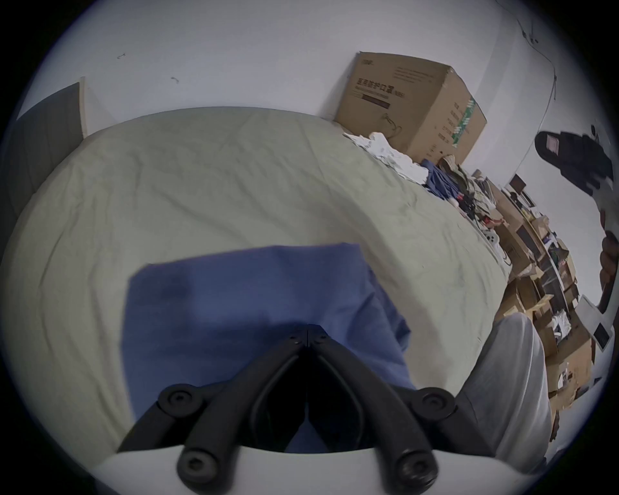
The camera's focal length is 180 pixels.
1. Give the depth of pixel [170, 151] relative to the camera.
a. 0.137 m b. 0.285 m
b.
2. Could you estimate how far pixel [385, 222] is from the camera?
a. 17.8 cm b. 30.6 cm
b.
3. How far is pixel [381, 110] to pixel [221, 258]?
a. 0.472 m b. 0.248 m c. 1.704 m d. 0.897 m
d.
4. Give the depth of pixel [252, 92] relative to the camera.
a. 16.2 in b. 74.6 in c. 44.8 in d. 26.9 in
d.
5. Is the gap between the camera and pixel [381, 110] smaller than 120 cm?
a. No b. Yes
b.
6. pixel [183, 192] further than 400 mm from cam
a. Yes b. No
b.
